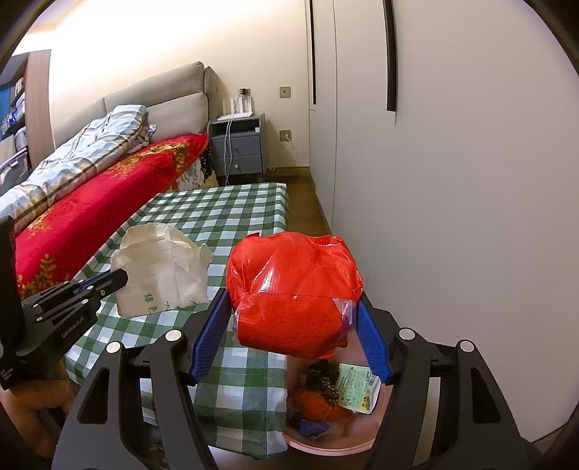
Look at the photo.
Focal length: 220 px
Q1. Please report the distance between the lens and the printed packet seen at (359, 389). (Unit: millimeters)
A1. Somewhere near 339 millimeters.

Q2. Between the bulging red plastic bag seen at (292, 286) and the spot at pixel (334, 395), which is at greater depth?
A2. The spot at pixel (334, 395), it's more distant.

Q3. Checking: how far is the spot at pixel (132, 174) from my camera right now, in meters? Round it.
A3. About 0.62 meters from the camera.

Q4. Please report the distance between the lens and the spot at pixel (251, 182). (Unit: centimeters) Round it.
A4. The spot at pixel (251, 182) sits about 145 centimeters away.

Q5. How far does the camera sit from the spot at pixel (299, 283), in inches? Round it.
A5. Maybe 4 inches.

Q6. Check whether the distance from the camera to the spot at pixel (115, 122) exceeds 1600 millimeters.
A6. Nope.

